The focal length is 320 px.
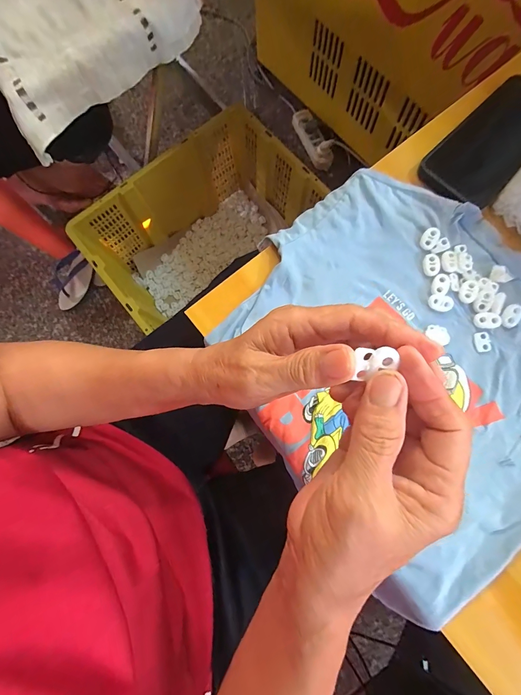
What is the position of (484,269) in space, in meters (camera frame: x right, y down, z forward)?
(0.221, -0.077, 0.318)

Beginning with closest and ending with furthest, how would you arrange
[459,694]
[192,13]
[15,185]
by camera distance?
[459,694]
[192,13]
[15,185]

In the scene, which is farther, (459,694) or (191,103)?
(191,103)

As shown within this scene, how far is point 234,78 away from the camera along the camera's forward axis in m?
1.013

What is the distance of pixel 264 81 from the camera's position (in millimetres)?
995

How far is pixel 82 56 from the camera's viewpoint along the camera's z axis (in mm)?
440

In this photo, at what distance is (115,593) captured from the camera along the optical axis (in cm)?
23.4

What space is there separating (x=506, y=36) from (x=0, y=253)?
3.979ft

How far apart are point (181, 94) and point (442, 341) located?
1.081 m

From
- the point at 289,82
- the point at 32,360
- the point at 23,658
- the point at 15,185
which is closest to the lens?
the point at 23,658

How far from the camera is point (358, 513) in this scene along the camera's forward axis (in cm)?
14.6

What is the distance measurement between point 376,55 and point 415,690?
3.579ft

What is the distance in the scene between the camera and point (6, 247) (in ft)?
3.058

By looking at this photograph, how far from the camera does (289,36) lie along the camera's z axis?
879mm

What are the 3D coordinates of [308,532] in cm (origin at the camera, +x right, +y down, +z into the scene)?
(2.4, 9.5, 16.5)

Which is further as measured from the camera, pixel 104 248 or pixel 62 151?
pixel 104 248

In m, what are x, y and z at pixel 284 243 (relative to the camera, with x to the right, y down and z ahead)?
(0.024, -0.103, 0.323)

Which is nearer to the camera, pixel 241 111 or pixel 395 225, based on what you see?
pixel 395 225

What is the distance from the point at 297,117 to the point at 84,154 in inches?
25.72

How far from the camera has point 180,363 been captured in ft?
0.791

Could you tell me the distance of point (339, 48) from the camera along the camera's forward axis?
2.462ft

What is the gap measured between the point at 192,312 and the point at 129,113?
95.9 centimetres

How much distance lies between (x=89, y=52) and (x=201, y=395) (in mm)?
519
